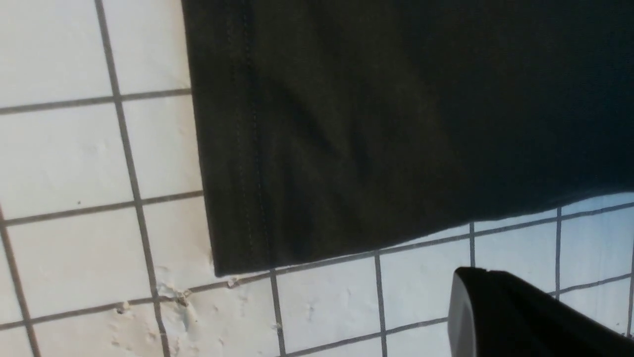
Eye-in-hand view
Question: what depth is the surface at (231, 81) at
Say it as you would aloud.
Answer: seventeen centimetres

Question: distance camera the surface at (58, 197)
Say it as you would aloud.
Answer: seventeen centimetres

Question: Say how far the surface at (128, 190) is from the surface at (231, 81). Say it as you would aloud.
Answer: six centimetres

Question: How do the surface at (101, 75) and the surface at (557, 189) compare, which is closer to the camera?
Answer: the surface at (101, 75)

Question: what is distance of the surface at (572, 111) to the camera
Say it as you would aloud.
Answer: twenty centimetres

Question: the depth at the surface at (128, 190)? Say it as you would aloud.
Answer: seventeen centimetres

Question: Length of the straight line joining the surface at (101, 75) and the surface at (35, 83)? Say it as you would aloud.
Answer: two centimetres

